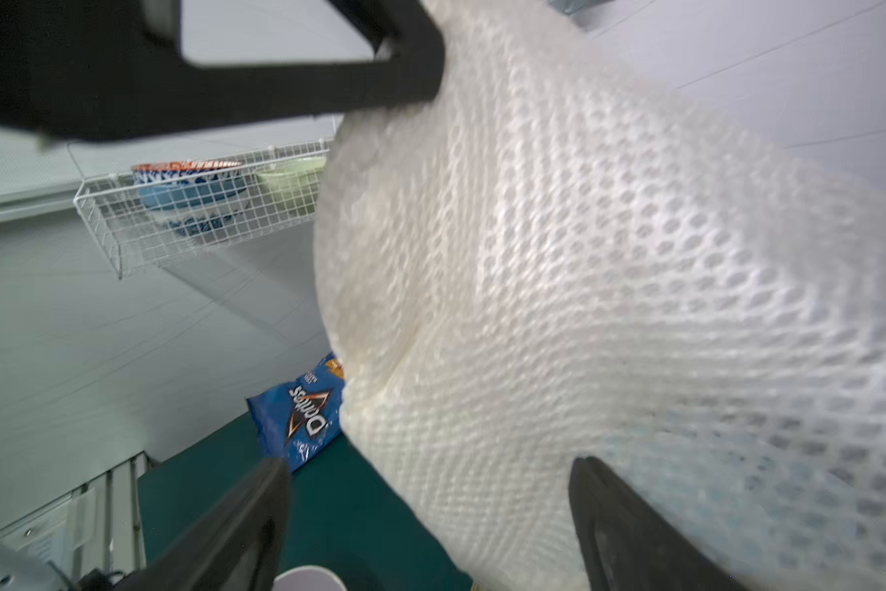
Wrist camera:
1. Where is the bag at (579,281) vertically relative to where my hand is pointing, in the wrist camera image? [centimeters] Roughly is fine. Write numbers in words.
up by five centimetres
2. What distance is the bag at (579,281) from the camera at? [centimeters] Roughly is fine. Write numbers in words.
nine centimetres
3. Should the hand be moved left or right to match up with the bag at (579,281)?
right
